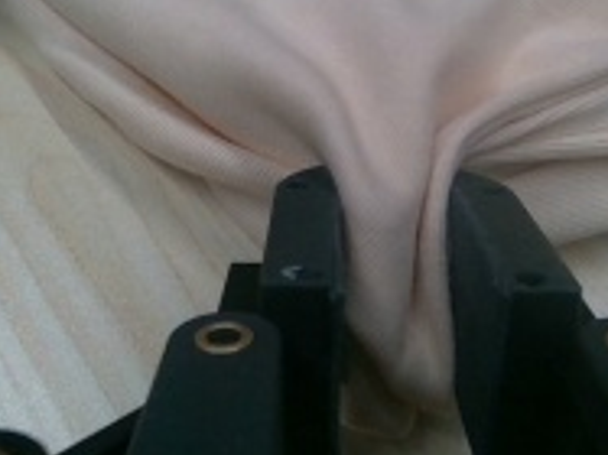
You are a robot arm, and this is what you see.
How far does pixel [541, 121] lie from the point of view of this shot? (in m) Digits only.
0.099
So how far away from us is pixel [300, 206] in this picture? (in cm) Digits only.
8.6
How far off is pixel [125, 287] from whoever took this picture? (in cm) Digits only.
11.4
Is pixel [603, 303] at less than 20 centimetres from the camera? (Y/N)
Y.
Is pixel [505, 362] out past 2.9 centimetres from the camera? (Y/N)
Y.
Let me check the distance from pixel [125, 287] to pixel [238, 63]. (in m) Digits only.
0.040
